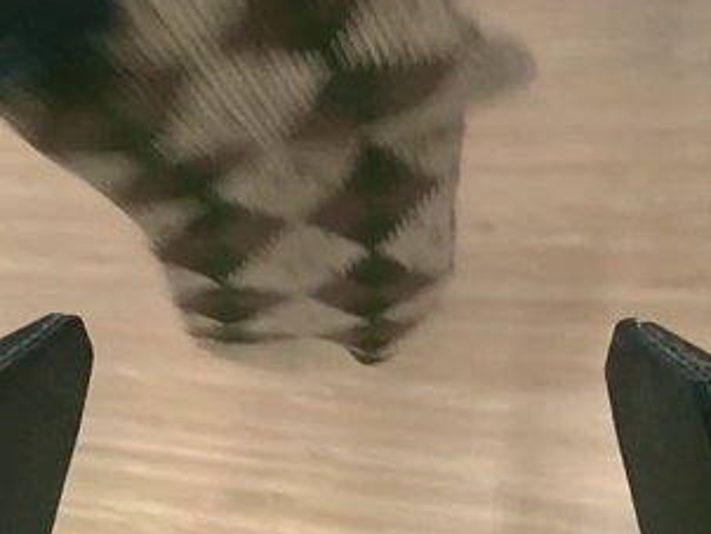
Looking through the camera, pixel (342, 22) is about 152 millimeters away.
distance from pixel (182, 448) to pixel (271, 492) is roughly 51 millimeters
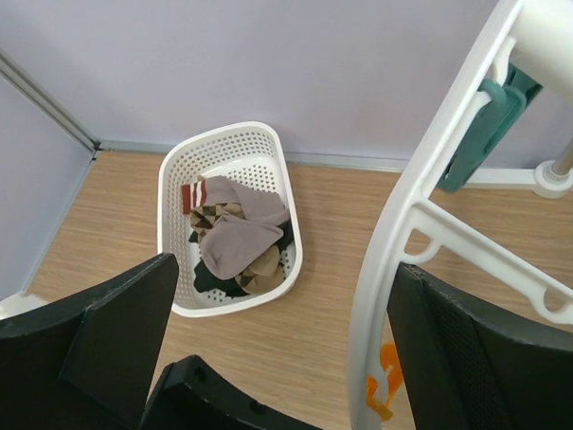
Looking through the camera, pixel (155, 331) is about 126 millimeters away.
distance from pixel (478, 363) to pixel (104, 319) is roughly 86 millimeters
